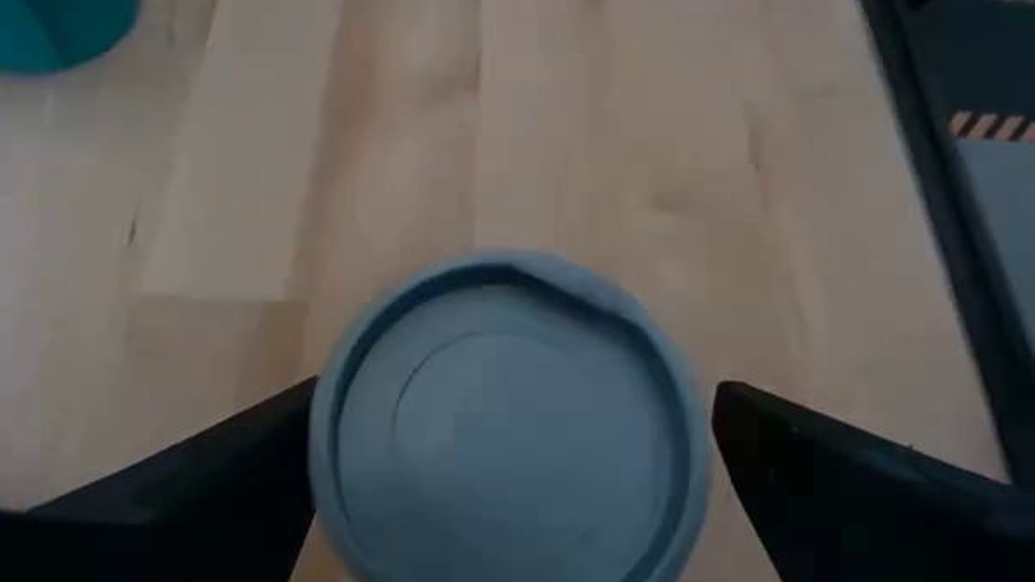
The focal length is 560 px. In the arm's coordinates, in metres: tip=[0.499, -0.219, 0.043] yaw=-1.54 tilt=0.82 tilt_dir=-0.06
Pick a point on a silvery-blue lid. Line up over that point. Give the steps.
Silvery-blue lid: pixel (510, 439)
Where the gripper would land: (537, 412)
Gap right in the picture ≈ -0.008 m
Gap up in the picture ≈ -0.010 m
Picture right, in the arm's axes = (cos(yaw), sin(yaw)) = (cos(-1.54), sin(-1.54)) = (0.031, -1.000)
Picture up, in the arm's axes = (-sin(yaw), cos(yaw)) = (1.000, 0.031)
Move = gap right × picture right + gap up × picture up = -0.008 × (0.031, -1.000) + (-0.010) × (1.000, 0.031) = (-0.010, 0.008) m
Goal = tip + move = (0.499, -0.219) + (-0.010, 0.008) = (0.489, -0.211) m
Distance to move = √((-0.010)² + 0.008²) = 0.013 m
Already lined up (within 0.02 m)? 0.013 < 0.02, so yes
